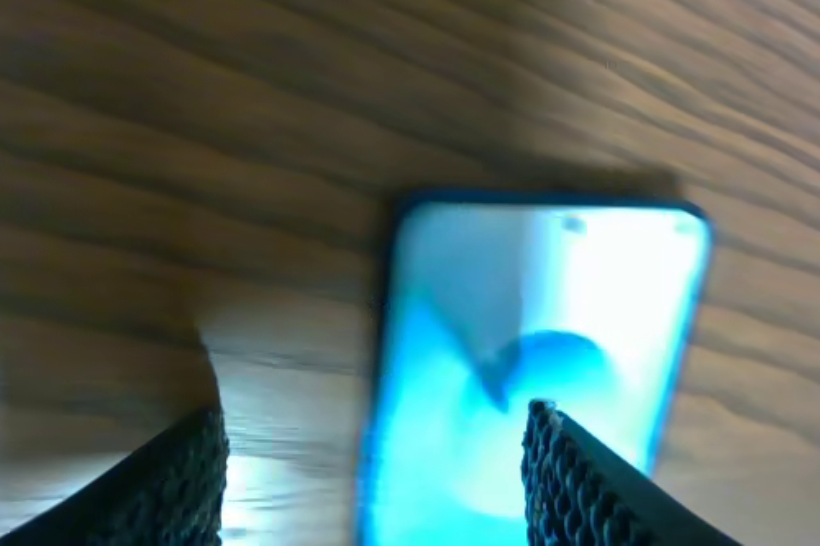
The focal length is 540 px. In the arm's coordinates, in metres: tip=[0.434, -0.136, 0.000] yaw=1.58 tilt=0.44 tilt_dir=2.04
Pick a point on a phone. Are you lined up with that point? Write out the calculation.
Phone: pixel (543, 284)
Where the gripper would land: (353, 406)
Error right in the image ≈ 0.037 m
Error up in the image ≈ 0.024 m
Image right, in the arm's axes = (cos(yaw), sin(yaw)) = (cos(1.58), sin(1.58)) = (-0.009, 1.000)
Image up, in the arm's axes = (-sin(yaw), cos(yaw)) = (-1.000, -0.009)
Move = error right × image right + error up × image up = 0.037 × (-0.009, 1.000) + 0.024 × (-1.000, -0.009) = (-0.024, 0.037) m
Goal = tip + move = (0.434, -0.136) + (-0.024, 0.037) = (0.410, -0.099) m
Distance to move = √((-0.024)² + 0.037²) = 0.044 m
Lined up (within 0.02 m)? 0.044 ≥ 0.02, so no
